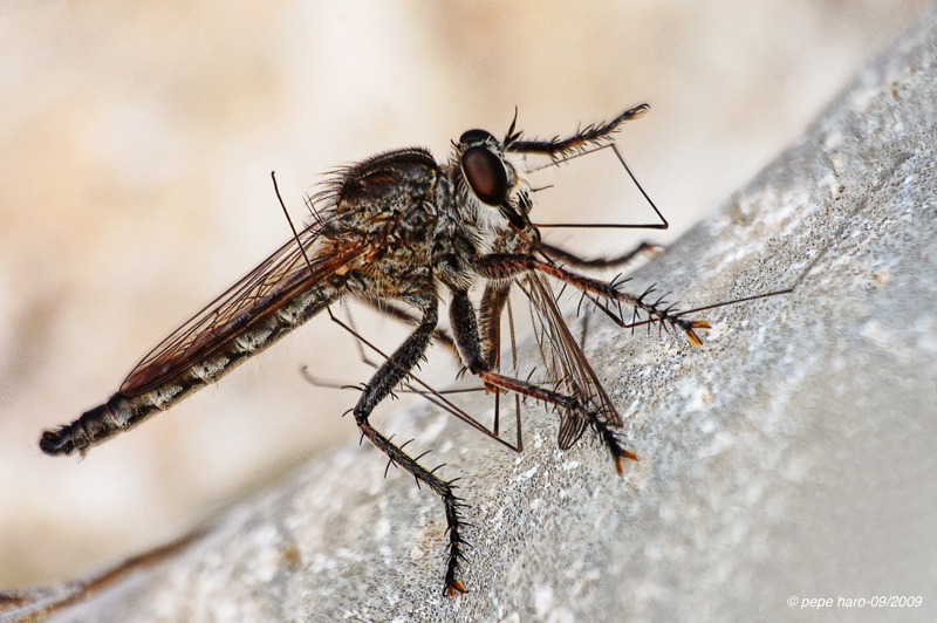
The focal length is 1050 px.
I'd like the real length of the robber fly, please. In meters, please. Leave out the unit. 0.024
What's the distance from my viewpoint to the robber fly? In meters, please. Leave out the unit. 0.038
